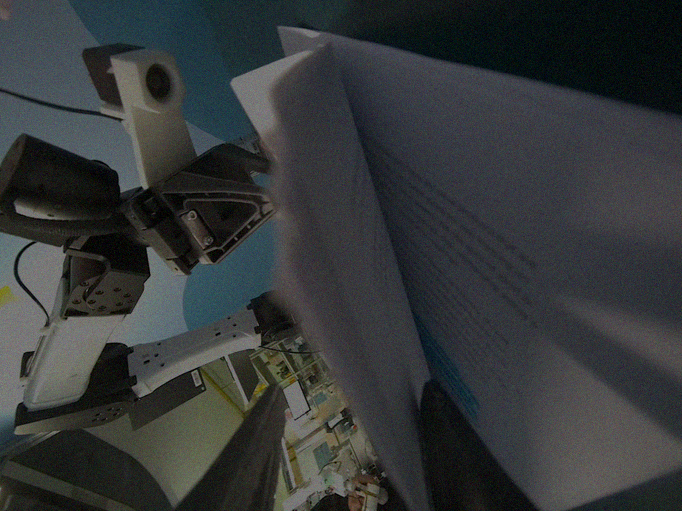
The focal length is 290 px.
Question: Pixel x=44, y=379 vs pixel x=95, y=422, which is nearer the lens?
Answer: Closer: pixel x=44, y=379

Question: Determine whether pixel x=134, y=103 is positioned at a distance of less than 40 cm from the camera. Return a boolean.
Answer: true

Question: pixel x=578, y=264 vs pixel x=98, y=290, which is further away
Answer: That would be pixel x=98, y=290.

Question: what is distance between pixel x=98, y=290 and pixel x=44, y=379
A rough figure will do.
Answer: About 19 cm, straight-line.

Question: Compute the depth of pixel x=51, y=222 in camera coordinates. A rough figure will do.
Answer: Roughly 23 cm.

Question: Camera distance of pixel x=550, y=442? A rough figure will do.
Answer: The camera is 11 cm from pixel x=550, y=442.

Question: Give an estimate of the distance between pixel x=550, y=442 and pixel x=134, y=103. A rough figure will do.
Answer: ~26 cm

